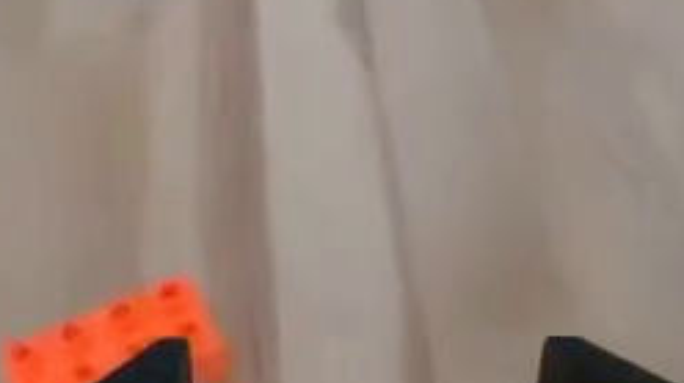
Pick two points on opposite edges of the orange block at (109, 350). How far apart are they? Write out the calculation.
Physical size ≈ 6.4 cm
Opposite edges: (4, 373), (217, 327)
Size in the image = √((217 − 4)² + (373 − 327)²) = 218 px
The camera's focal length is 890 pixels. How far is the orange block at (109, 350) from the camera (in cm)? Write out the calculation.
Distance = focal length × physical size / size in the image = 890 × 6.4 / 218 = 26.1 cm
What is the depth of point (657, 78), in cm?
32.5
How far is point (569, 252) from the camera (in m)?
0.283
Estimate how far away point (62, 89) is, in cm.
36.6
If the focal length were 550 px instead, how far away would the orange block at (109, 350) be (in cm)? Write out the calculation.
Distance = focal length × physical size / size in the image = 550 × 6.4 / 218 = 16.1 cm
